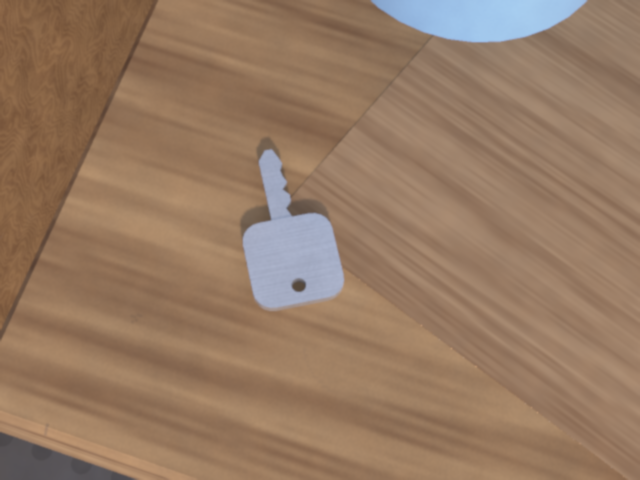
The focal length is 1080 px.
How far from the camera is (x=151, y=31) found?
32.2 cm

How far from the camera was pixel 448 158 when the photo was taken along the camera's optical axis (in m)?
0.31

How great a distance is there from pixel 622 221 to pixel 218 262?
11.4 cm

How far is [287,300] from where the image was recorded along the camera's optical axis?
28.9 centimetres

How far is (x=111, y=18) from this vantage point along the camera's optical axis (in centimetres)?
93.0

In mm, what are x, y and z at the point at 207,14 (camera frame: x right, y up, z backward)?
(-34, 68, -325)

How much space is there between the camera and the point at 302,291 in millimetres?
290

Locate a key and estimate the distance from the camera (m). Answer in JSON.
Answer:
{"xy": [290, 249], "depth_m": 0.295}

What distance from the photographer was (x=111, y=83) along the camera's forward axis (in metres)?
0.98

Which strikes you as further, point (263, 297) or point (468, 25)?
point (468, 25)

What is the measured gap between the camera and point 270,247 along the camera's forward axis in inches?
11.61

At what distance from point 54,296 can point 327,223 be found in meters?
0.08

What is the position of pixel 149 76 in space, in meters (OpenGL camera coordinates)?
(-0.050, 0.048, -0.317)

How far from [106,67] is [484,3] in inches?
27.51

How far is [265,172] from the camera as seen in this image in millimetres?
304

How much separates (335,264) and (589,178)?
0.08 meters

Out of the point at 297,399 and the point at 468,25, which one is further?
the point at 468,25
